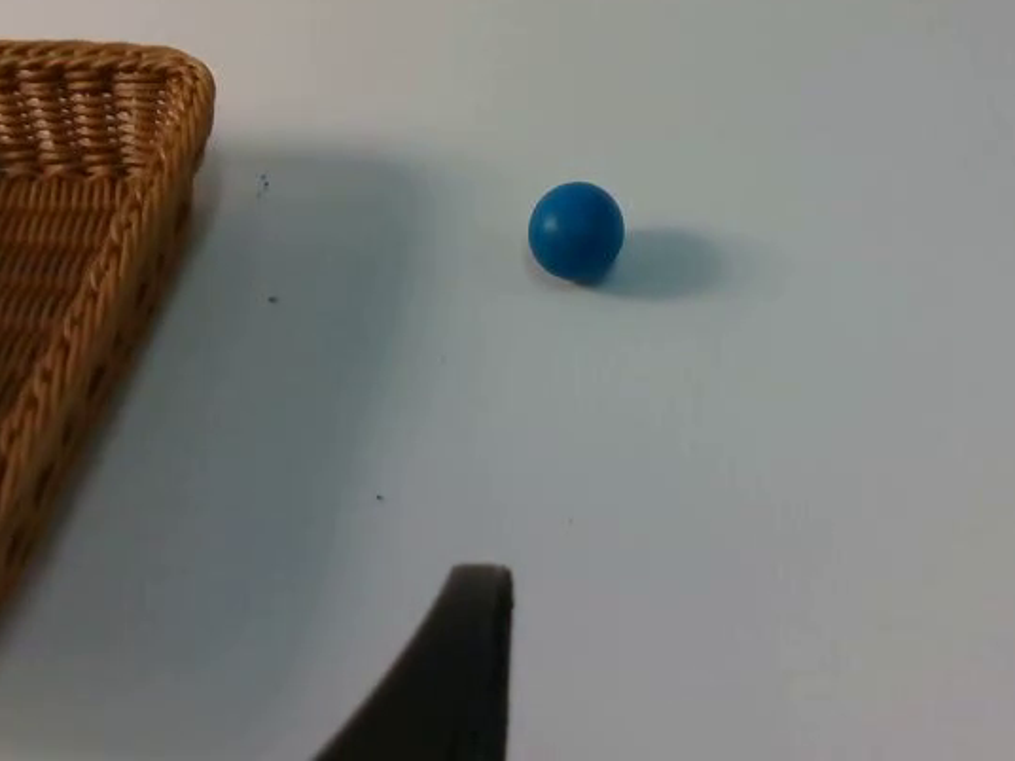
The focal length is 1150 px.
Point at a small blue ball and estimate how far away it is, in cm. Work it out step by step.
Pixel: (576, 228)
Edge pixels: (576, 182), (576, 283)
Span in the image = 283 - 182 = 101 px
True span ~ 4.5 cm
Distance = focal length * true span / span in the image = 1150 * 4.5 / 101 = 51.2 cm
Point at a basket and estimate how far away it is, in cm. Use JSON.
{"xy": [67, 194], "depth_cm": 56.0}
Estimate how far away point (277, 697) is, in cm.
40.6
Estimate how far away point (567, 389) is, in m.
0.49
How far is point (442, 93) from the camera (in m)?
0.62
